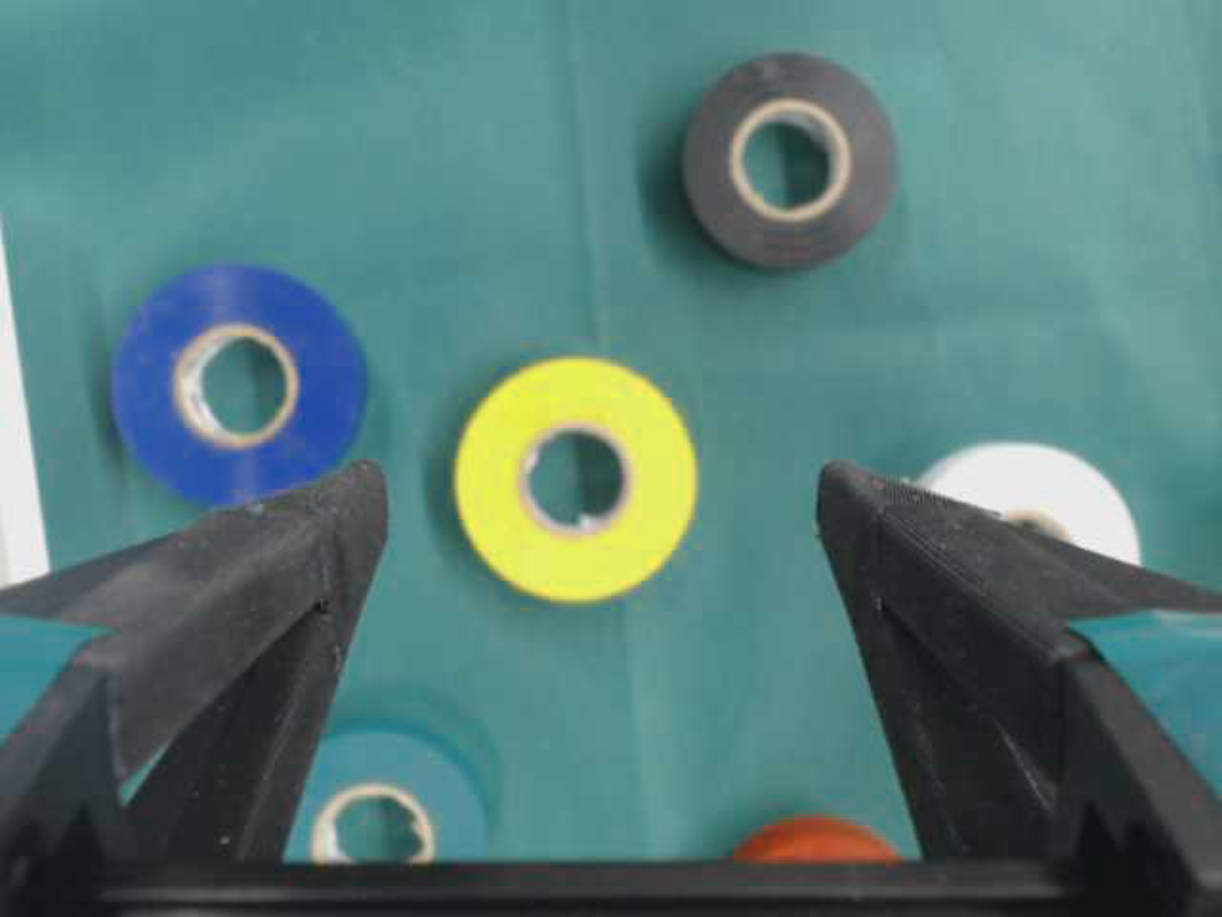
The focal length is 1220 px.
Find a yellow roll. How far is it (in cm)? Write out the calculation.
Location: (558, 562)
Edge pixels: (575, 358), (575, 600)
Span in the image = 600 − 358 = 242 px
Actual span ≈ 7.7 cm
Depth = focal length × actual span / span in the image = 1220 × 7.7 / 242 = 38.8 cm
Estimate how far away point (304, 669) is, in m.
0.138
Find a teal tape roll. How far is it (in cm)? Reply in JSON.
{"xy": [379, 765], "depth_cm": 38.3}
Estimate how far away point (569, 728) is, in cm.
40.3
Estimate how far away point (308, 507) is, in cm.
13.9
